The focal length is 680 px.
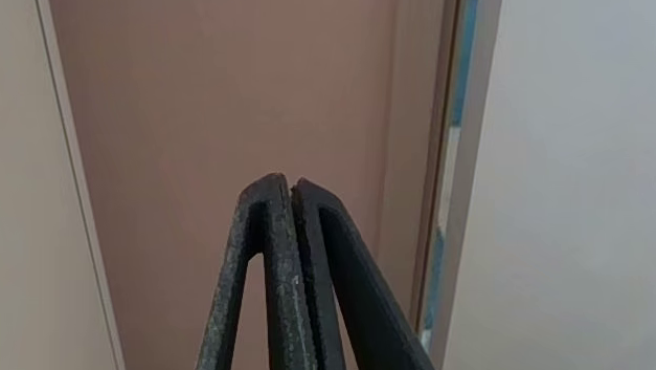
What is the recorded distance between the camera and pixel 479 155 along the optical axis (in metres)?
0.524

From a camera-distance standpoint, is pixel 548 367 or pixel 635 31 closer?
pixel 635 31

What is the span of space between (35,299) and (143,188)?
219 millimetres

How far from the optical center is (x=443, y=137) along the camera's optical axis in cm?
54.8

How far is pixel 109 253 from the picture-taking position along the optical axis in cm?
62.6

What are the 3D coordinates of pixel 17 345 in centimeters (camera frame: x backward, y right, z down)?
(-35.4, -17.4, 8.9)

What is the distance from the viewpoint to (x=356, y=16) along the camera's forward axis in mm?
541

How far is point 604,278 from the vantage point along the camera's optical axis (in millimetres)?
593

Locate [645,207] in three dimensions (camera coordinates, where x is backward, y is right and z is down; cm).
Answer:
(-56.0, 23.9, 1.8)

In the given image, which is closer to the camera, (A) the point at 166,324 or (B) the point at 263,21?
(B) the point at 263,21

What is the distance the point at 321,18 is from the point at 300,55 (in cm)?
3.3

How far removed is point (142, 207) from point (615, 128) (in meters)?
0.386

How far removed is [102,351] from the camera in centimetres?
56.5

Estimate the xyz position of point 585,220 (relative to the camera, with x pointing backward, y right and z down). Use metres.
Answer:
(-0.561, 0.196, 0.029)

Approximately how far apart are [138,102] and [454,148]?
10.10 inches

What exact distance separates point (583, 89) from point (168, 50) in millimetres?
306

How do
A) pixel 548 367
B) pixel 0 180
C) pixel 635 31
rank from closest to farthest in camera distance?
pixel 0 180, pixel 635 31, pixel 548 367

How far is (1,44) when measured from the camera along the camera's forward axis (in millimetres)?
352

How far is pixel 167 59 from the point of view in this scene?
0.542 metres

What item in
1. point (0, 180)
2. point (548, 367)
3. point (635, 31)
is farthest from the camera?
point (548, 367)

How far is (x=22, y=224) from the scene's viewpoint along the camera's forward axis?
37.1 centimetres

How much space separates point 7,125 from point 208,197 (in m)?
0.268

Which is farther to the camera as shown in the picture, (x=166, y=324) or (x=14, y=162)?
(x=166, y=324)
